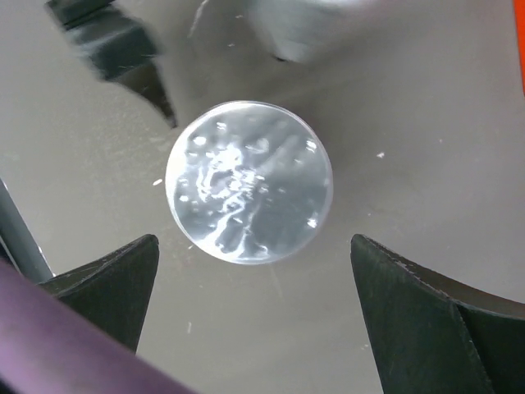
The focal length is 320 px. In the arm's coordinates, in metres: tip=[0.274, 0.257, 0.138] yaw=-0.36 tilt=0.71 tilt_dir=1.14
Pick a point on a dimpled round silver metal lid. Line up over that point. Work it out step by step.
Dimpled round silver metal lid: pixel (250, 185)
Spot straight below the gripper: (252, 233)
Error right in the image ≈ -0.001 m
Error up in the image ≈ 0.025 m
Image right, in the arm's axes = (cos(yaw), sin(yaw)) = (cos(-0.36), sin(-0.36)) = (0.936, -0.352)
Image up, in the arm's axes = (-sin(yaw), cos(yaw)) = (0.352, 0.936)
Move = error right × image right + error up × image up = -0.001 × (0.936, -0.352) + 0.025 × (0.352, 0.936) = (0.008, 0.024) m
New position = tip + move = (0.274, 0.257) + (0.008, 0.024) = (0.282, 0.281) m
Length of the move = √(0.008² + 0.024²) = 0.025 m
Lined up before the move (within 0.02 m)? 0.025 ≥ 0.02, so no
